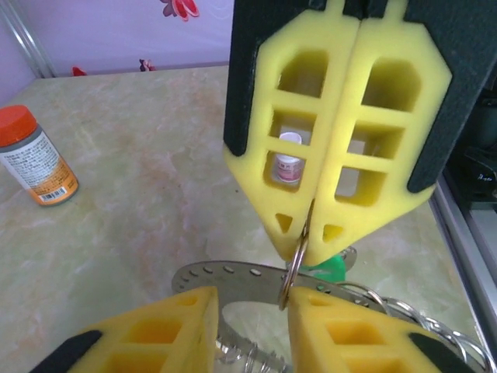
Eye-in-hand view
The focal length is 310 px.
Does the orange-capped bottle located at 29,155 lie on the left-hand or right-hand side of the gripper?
left
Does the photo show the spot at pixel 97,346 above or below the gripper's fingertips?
below
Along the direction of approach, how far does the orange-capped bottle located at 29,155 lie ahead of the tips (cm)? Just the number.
21.9
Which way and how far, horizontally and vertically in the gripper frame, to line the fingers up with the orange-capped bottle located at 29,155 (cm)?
23.5 left and 5.4 down
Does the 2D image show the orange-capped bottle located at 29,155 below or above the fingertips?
above
